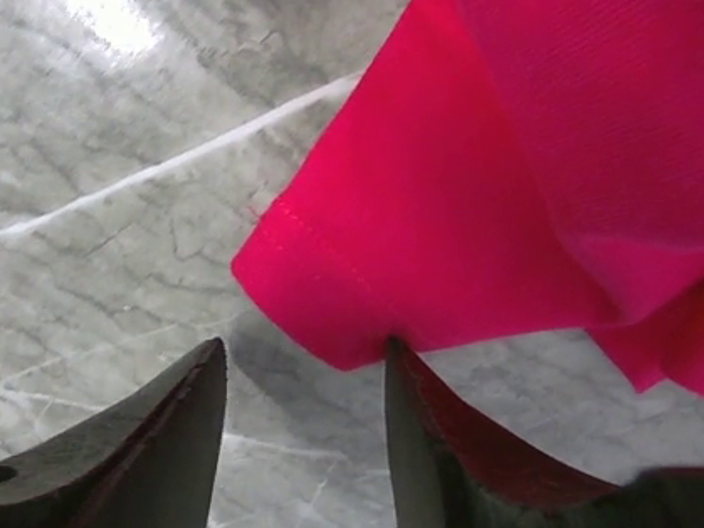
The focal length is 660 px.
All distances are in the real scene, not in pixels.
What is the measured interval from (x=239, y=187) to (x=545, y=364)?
0.259 feet

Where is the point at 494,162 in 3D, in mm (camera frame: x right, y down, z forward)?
(26, -19, 123)

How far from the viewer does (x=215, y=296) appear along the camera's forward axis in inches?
5.90

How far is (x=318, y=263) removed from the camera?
0.136m

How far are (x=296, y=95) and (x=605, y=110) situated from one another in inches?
2.73

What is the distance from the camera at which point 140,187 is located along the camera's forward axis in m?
0.140

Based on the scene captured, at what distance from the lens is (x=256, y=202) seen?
0.458 feet

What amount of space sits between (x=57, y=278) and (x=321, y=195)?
0.221ft

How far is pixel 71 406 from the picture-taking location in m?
0.166

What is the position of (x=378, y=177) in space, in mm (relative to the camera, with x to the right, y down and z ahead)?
(5, -17, 128)

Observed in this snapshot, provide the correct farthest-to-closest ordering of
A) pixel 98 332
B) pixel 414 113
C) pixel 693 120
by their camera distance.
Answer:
pixel 98 332, pixel 414 113, pixel 693 120

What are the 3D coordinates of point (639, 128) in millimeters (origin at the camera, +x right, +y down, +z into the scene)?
(31, -15, 72)

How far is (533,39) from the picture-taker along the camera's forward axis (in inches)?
3.06

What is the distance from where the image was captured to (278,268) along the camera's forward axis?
0.139m

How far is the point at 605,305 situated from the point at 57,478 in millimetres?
99

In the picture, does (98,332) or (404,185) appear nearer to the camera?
(404,185)

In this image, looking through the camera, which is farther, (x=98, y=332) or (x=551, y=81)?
(x=98, y=332)

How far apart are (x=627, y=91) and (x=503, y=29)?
0.061ft

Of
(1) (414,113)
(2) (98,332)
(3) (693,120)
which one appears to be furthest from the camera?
(2) (98,332)

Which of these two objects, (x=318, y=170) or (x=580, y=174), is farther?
(x=318, y=170)

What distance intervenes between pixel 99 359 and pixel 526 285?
102mm

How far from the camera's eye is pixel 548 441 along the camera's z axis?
0.161 meters

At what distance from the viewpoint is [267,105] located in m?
0.131
